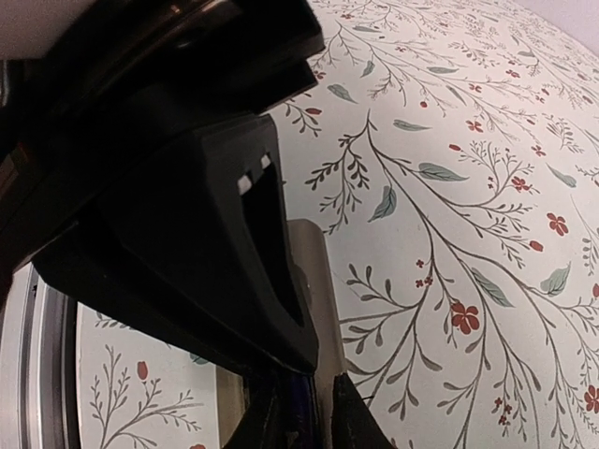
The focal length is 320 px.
The separation between the fingertips and the floral cloth seen at <440, 150> measures 16.4 cm.
